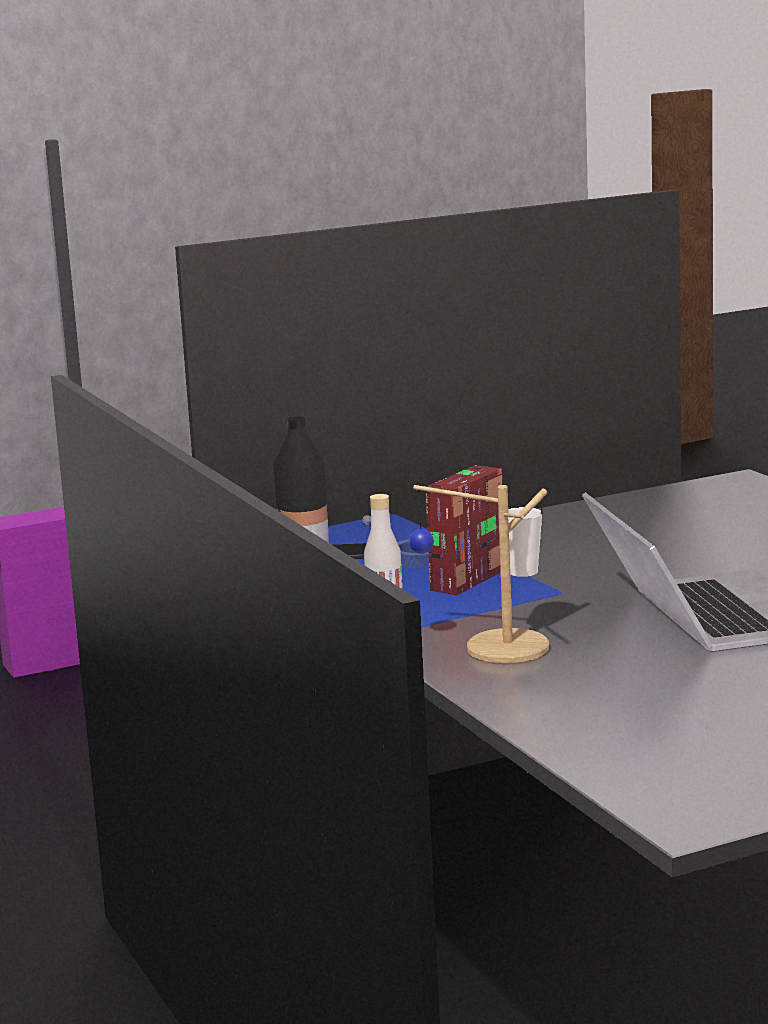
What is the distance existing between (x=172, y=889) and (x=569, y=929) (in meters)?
0.779

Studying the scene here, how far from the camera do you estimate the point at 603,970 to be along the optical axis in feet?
10.943

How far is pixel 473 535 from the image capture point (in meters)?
3.323

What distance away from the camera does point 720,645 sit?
2.984 metres

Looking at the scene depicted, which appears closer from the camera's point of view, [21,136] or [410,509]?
[410,509]

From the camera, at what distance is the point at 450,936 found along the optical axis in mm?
3477

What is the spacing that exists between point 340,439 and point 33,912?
3.624 ft

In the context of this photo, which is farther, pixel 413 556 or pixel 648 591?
pixel 413 556

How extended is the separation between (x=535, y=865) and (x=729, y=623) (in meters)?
0.874

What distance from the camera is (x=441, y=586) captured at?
10.889 feet

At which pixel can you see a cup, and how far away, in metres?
(525, 543), 3.033 metres

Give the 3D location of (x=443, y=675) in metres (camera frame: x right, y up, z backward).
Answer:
(0.092, -0.252, -2.946)

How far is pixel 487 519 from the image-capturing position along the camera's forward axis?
3.353m

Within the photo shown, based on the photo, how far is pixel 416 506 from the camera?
398.5 cm

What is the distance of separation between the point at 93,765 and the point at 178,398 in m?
2.961

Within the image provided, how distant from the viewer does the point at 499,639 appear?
304.6 cm

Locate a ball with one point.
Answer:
(421,541)

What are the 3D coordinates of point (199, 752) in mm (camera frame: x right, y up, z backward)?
(-277, -361, -2867)

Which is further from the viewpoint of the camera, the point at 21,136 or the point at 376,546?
the point at 21,136
